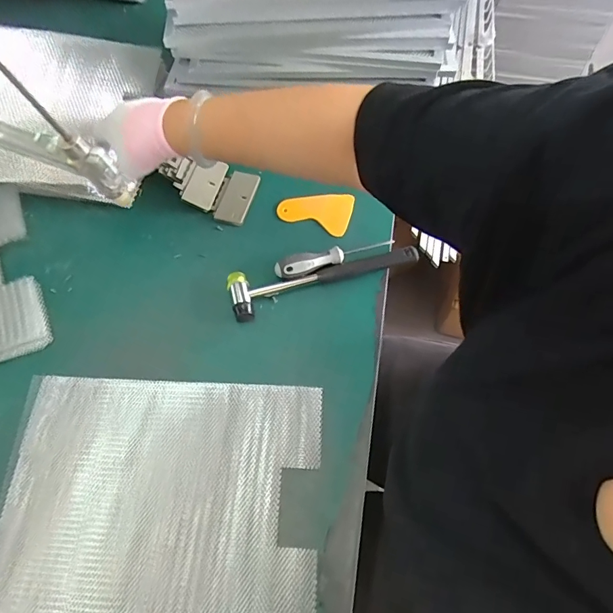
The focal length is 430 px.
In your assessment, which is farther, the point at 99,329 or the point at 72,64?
the point at 72,64

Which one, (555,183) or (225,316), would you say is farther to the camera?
(225,316)

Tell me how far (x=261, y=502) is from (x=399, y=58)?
0.536m

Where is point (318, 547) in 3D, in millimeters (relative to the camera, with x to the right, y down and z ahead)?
(12, 244, 440)

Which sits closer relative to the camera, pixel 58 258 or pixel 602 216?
pixel 602 216

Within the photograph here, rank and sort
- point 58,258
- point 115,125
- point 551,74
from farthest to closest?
point 551,74 > point 58,258 > point 115,125

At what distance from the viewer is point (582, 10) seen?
4.092 feet

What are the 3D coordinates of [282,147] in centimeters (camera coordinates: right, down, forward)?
(-2.4, -15.6, 42.6)

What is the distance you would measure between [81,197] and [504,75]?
57.34 inches

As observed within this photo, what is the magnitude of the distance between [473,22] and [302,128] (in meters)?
0.944

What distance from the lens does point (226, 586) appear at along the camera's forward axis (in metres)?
0.418

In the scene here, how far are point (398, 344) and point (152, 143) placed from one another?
18.08 inches

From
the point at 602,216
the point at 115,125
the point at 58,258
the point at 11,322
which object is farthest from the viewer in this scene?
the point at 58,258

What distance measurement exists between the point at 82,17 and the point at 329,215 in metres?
0.686

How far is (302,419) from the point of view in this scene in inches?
19.18

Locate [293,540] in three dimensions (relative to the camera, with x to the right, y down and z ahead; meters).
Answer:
(-0.013, 0.238, 0.441)

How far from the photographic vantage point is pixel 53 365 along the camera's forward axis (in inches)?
20.79

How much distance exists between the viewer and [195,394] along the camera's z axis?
0.500 m

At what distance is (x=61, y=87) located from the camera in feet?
2.025

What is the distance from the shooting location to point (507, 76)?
4.934 ft

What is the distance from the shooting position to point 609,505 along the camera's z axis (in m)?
0.221

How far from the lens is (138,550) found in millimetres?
437

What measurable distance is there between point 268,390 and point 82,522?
23.2 cm
